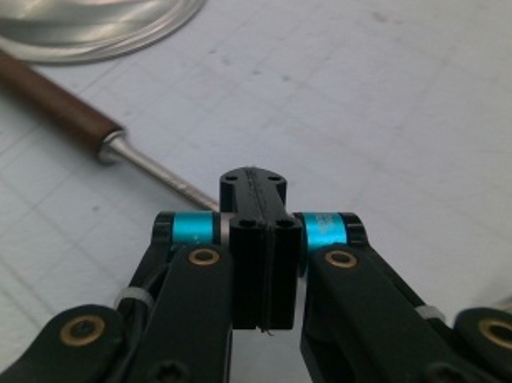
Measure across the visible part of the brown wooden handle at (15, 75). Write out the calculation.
Real size ≈ 1.3 cm
Edges: (6, 89), (23, 64)
Size in pixels = sqrt((23 - 6)^2 + (89 - 64)^2) = 30 px
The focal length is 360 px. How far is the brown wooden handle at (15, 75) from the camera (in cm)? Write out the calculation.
Depth = focal length * real size / size in pixels = 360 * 1.3 / 30 = 15.6 cm
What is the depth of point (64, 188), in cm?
14.0
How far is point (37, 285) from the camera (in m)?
0.121
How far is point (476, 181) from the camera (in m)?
0.144
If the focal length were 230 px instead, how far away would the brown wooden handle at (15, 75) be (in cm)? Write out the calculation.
Depth = focal length * real size / size in pixels = 230 * 1.3 / 30 = 10.0 cm
